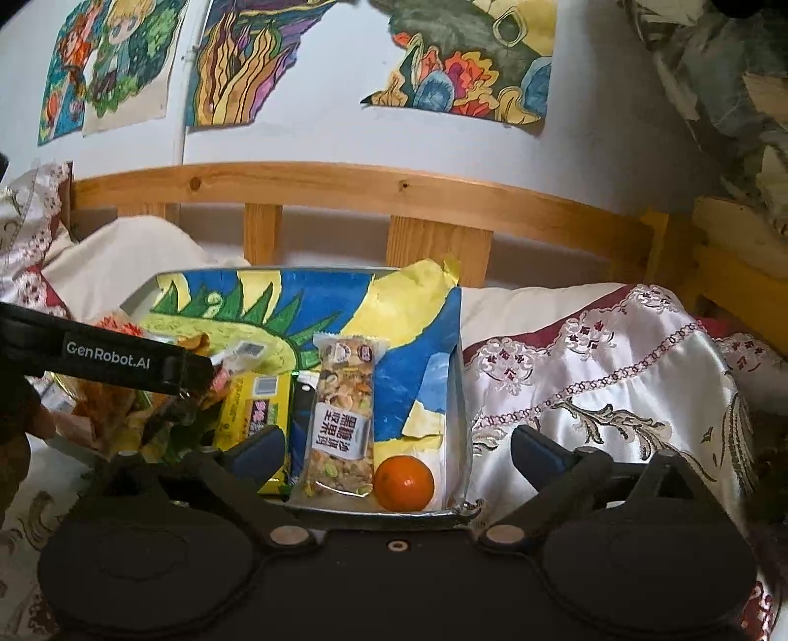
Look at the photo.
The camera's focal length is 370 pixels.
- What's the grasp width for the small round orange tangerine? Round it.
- About 0.03 metres.
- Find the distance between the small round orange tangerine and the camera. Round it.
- About 0.18 metres.
